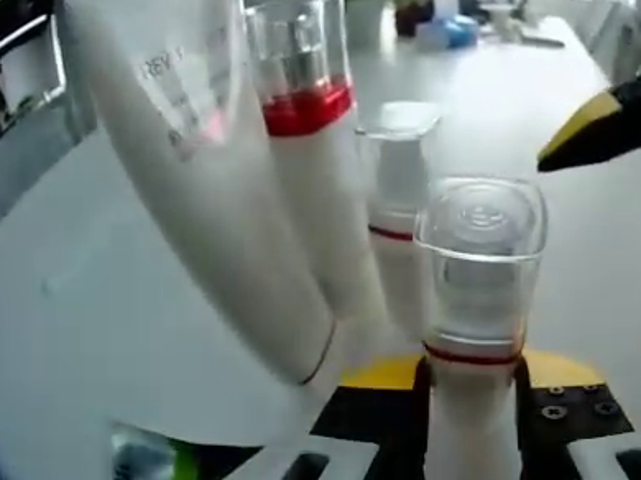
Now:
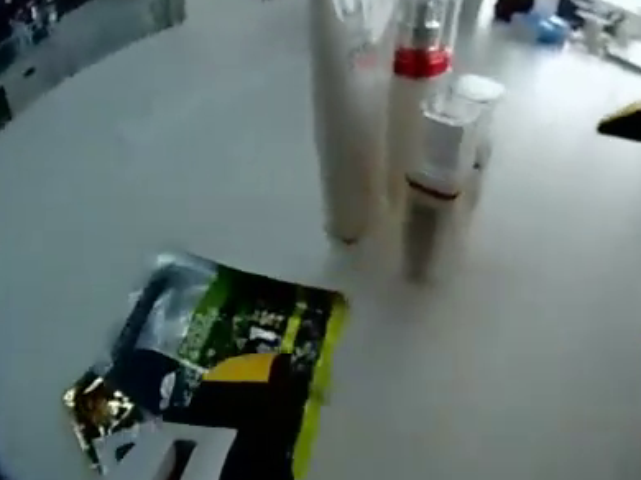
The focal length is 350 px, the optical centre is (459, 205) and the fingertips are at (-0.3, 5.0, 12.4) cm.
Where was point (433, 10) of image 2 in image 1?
[304, 25]
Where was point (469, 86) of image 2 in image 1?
[391, 119]
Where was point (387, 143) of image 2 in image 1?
[296, 237]
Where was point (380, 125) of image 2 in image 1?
[274, 218]
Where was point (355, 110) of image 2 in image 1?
[217, 217]
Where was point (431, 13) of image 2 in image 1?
[303, 31]
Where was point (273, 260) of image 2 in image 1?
[229, 419]
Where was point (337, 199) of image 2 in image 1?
[261, 341]
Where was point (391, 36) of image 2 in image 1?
[251, 85]
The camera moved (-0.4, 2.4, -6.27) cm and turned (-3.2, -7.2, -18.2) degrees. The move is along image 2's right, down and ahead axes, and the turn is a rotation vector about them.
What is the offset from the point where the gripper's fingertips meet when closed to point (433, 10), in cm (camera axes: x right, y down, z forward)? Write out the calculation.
In image 1: (304, 25)
Lens distortion: noticeable, but triangulation still works here
With the camera's turn undone = (304, 25) rotated by (3.2, 7.2, 18.2) degrees = (415, -26)
Disparity in y = -26 − 10 = -36 px
Pixels from centre = -26 − 205 = -231 px
Depth = (focal length × move down − pixels from centre × move ahead) / disparity = (350 × 2.4 − (-231) × (-6.27)) / (-36) = (840 − 1448.37) / (-36) = -608.37 / (-36) = 16.9 cm
Right of the camera ≈ -1.4 cm
Down from the camera ≈ -10.6 cm
From the fingertips = (right, down, depth) − fingertips = (-1.4, -10.6, 16.9) − (-0.3, 5.0, 12.4) = (-1.1, -15.6, 4.5) cm
If I closed now, would that point be between the fingertips? no
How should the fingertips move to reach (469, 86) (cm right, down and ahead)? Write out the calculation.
In image 1: (391, 119)
Lens distortion: small
With the camera's turn undone = (391, 119) rotated by (3.2, 7.2, 18.2) degrees = (468, 89)
Disparity in y = 89 − 86 = 3 px, too small to triangulate
Depth ≈ 17.8 cm
Right of the camera ≈ 0.5 cm
Down from the camera ≈ -6.3 cm
From the fingertips = (right, down, depth) − fingertips = (0.5, -6.3, 17.8) − (-0.3, 5.0, 12.4) = (0.8, -11.3, 5.4) cm
If I closed now, would that point be between the fingertips? no
